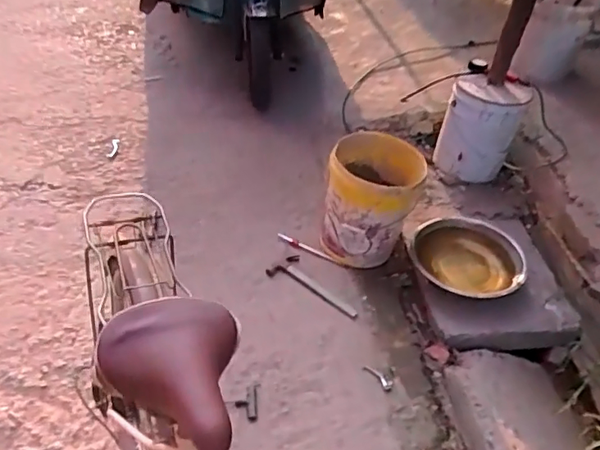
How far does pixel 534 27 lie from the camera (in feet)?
8.165

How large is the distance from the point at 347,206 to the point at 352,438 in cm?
71.3

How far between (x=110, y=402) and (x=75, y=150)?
4.960ft

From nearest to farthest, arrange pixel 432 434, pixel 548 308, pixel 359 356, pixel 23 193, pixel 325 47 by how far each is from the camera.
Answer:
1. pixel 432 434
2. pixel 359 356
3. pixel 548 308
4. pixel 23 193
5. pixel 325 47

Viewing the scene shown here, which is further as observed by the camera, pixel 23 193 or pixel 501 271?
pixel 23 193

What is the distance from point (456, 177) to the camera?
2.344m

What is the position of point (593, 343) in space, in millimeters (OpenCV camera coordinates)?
(972, 392, 1893)

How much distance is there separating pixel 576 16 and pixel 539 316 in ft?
4.468

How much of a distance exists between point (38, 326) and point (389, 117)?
66.07 inches

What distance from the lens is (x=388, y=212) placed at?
1800 millimetres

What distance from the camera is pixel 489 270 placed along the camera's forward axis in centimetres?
194.7

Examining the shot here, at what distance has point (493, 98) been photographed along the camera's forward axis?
2.126m

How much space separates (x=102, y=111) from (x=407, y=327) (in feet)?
5.830

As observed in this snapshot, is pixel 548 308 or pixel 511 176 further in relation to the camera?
pixel 511 176

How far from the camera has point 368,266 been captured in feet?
6.516

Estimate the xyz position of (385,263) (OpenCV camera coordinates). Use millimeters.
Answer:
(306, 138, 2016)

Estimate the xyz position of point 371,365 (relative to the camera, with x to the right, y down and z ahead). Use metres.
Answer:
(0.214, 0.422, 1.681)

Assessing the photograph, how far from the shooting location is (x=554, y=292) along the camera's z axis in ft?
6.422

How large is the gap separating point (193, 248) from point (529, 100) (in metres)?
1.419

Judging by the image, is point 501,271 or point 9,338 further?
point 501,271

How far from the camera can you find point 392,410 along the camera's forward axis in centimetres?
158.6

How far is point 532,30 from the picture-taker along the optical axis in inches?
97.25

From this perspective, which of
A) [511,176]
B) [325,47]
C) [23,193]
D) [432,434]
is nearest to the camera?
[432,434]
